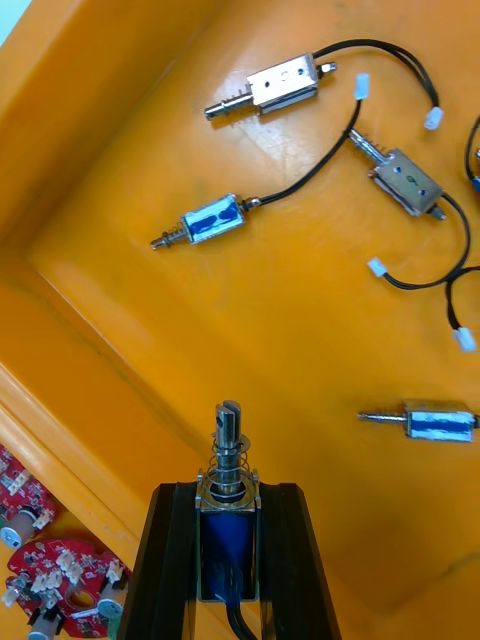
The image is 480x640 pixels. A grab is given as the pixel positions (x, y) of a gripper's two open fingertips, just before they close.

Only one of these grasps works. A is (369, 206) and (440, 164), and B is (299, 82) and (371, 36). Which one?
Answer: A

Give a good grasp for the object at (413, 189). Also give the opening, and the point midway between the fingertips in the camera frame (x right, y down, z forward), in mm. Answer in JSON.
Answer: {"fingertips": [[358, 199], [422, 141]], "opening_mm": 38, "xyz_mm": [75, -65, 184]}

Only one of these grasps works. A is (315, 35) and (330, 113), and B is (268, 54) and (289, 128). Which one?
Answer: B

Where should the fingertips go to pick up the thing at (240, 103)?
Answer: [[258, 56], [281, 133]]

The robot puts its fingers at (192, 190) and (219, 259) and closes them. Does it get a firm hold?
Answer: Yes

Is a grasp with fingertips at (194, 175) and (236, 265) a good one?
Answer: Yes

